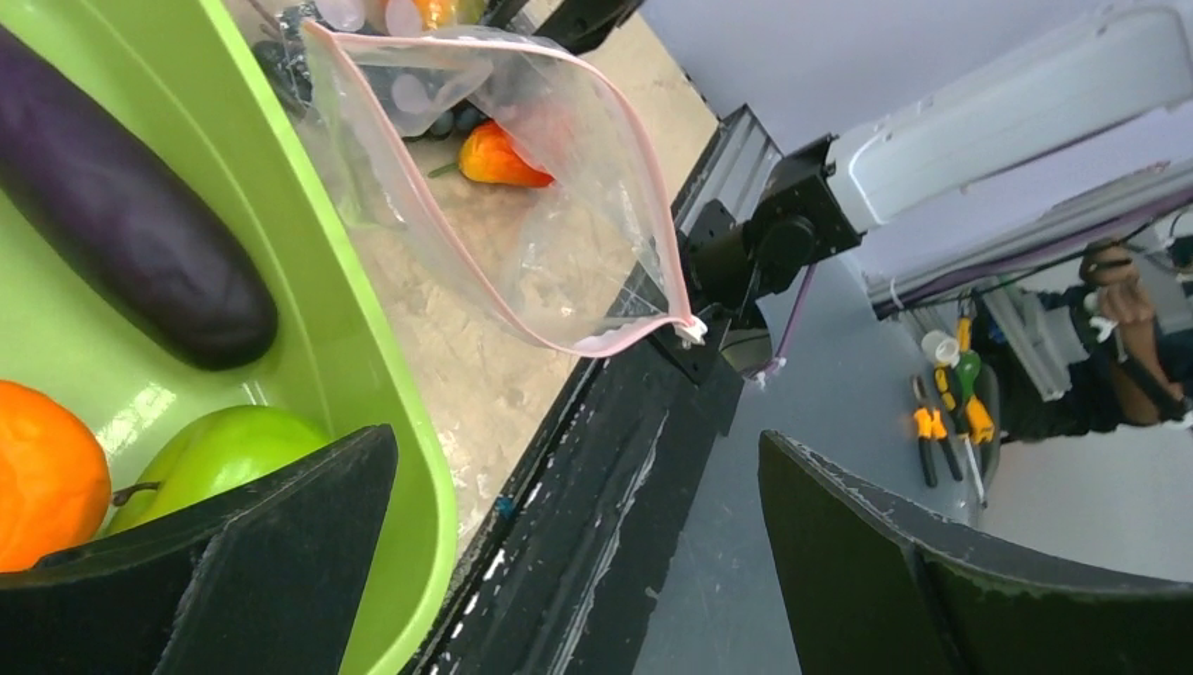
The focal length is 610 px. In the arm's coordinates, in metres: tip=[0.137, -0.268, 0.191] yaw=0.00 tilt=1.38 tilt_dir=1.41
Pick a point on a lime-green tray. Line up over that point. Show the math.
Lime-green tray: pixel (155, 55)
Where the gripper would land: (327, 538)
Offset right in the picture ~ -0.124 m
Offset up in the picture ~ 0.175 m
Picture right, in the arm's axes = (cos(yaw), sin(yaw)) = (cos(0.00), sin(0.00)) = (1.000, 0.000)
Picture up, in the arm's axes = (-sin(yaw), cos(yaw)) = (0.000, 1.000)
Move = offset right * picture right + offset up * picture up = -0.124 * (1.000, 0.000) + 0.175 * (0.000, 1.000) = (-0.124, 0.175) m
Goal = tip + move = (0.137, -0.268) + (-0.124, 0.175) = (0.013, -0.093) m
Length of the move = sqrt((-0.124)**2 + 0.175**2) = 0.214 m
Lined up before the move (within 0.02 m)? 0.214 >= 0.02, so no
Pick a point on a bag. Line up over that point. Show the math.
Bag: pixel (536, 249)
Where the gripper would land: (327, 538)
Offset right in the picture ~ 0.097 m
Offset up in the picture ~ 0.204 m
Picture right, in the arm's axes = (cos(yaw), sin(yaw)) = (cos(0.00), sin(0.00)) = (1.000, 0.000)
Picture up, in the arm's axes = (-sin(yaw), cos(yaw)) = (0.000, 1.000)
Move = offset right * picture right + offset up * picture up = 0.097 * (1.000, 0.000) + 0.204 * (0.000, 1.000) = (0.097, 0.204) m
Goal = tip + move = (0.137, -0.268) + (0.097, 0.204) = (0.234, -0.064) m
Length of the move = sqrt(0.097**2 + 0.204**2) = 0.226 m
Lined up before the move (within 0.02 m)? 0.226 >= 0.02, so no
